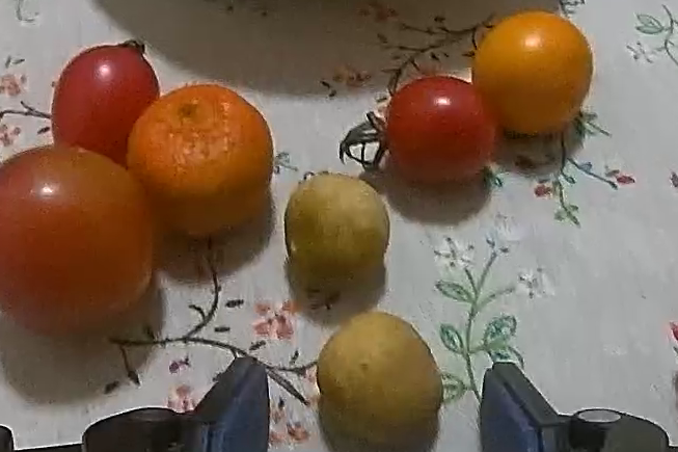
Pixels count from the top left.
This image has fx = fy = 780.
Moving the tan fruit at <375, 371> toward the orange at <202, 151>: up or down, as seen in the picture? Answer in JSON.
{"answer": "up"}

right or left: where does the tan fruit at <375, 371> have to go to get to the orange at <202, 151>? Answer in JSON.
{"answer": "left"}

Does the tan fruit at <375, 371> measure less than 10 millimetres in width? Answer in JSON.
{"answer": false}

